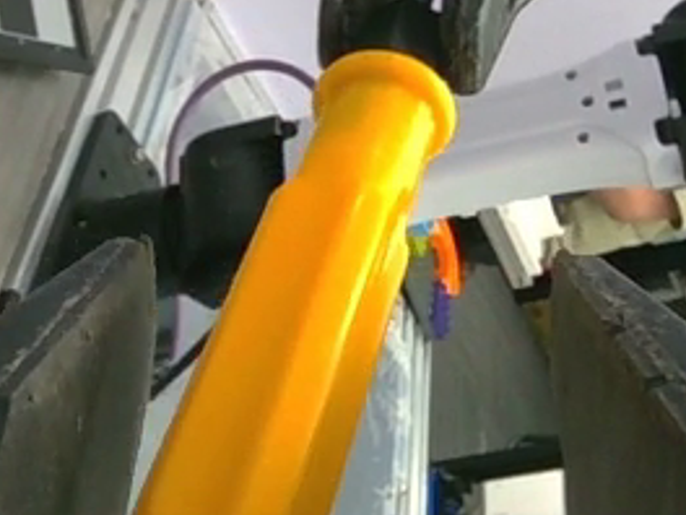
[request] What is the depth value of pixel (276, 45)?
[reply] ~93 cm
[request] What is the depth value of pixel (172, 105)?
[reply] ~80 cm
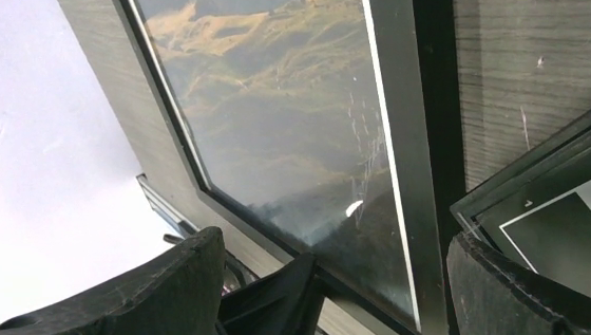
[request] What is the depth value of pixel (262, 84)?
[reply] ~28 cm
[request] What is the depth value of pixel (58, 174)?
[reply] ~84 cm
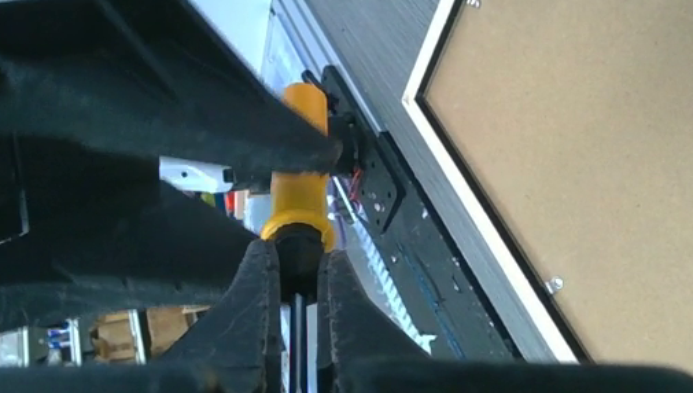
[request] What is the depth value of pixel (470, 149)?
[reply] ~44 cm
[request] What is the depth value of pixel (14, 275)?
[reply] ~16 cm
